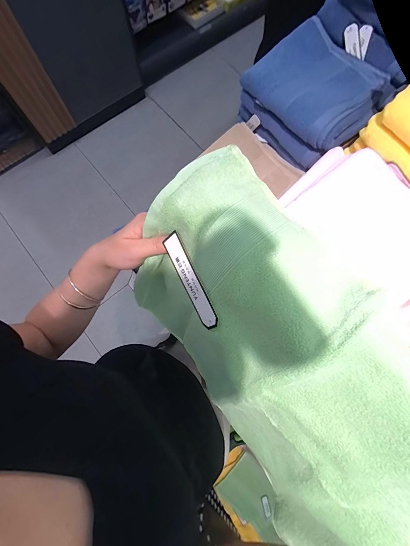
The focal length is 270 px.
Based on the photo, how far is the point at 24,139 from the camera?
165.9 centimetres

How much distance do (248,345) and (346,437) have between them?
0.334 feet

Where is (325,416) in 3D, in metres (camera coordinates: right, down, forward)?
(0.098, 0.116, 0.219)

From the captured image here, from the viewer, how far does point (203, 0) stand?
1790 mm

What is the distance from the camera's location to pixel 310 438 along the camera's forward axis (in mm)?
237

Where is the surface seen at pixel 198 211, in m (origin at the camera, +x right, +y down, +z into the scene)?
(-0.006, -0.052, 0.229)

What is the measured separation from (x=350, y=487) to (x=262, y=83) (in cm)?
54.6

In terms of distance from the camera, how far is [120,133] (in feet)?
5.90

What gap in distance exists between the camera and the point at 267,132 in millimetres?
528

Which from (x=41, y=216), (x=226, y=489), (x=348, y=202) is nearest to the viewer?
(x=348, y=202)

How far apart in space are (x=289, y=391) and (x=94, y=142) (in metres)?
2.00

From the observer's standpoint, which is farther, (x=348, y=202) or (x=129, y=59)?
(x=129, y=59)

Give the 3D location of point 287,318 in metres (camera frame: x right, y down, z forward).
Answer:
(0.062, 0.034, 0.203)

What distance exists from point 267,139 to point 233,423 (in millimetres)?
511

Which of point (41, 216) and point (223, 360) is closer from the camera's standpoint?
point (223, 360)

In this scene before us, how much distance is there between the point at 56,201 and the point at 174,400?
1945 millimetres

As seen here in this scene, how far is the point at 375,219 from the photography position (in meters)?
0.40

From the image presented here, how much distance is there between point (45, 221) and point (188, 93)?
1427 mm

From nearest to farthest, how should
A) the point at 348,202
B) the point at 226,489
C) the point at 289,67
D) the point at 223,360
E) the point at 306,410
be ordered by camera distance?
1. the point at 306,410
2. the point at 223,360
3. the point at 348,202
4. the point at 289,67
5. the point at 226,489

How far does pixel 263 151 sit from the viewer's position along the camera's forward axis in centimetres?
54.6

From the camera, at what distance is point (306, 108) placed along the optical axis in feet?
1.39

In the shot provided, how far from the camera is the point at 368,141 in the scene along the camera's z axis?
390 mm

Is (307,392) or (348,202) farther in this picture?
(348,202)
